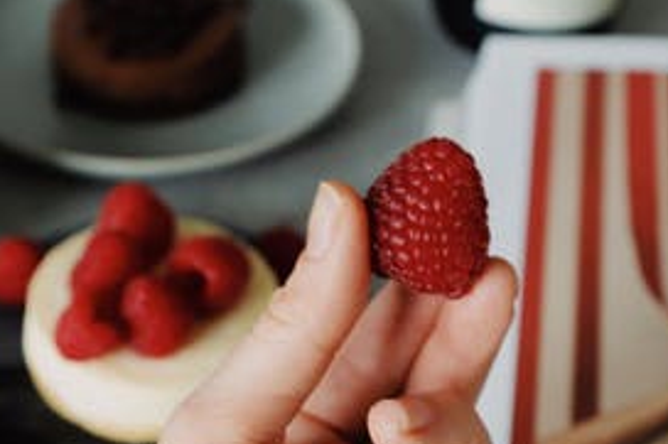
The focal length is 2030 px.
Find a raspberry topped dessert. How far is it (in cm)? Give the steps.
Location: (133, 312)
Opposite edges: (33, 381), (236, 239)
Apparent size = √((236 - 33)² + (381 - 239)²) = 248 px
Real size ≈ 6.8 cm
Distance = focal length · real size / apparent size = 2030 · 6.8 / 248 = 55.7 cm
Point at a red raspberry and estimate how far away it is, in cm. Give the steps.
Location: (431, 219)
Opposite edges: (428, 141), (433, 293)
Apparent size = √((433 - 428)² + (293 - 141)²) = 152 px
Real size ≈ 3.1 cm
Distance = focal length · real size / apparent size = 2030 · 3.1 / 152 = 41.4 cm
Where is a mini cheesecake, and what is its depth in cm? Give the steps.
Location: (124, 371)
Opposite edges: (30, 376), (266, 305)
Apparent size = √((266 - 30)² + (376 - 305)²) = 246 px
Real size ≈ 6.7 cm
Distance = focal length · real size / apparent size = 2030 · 6.7 / 246 = 55.3 cm
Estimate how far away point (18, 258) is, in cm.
59.4
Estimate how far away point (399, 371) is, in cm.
47.5
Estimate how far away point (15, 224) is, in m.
0.649
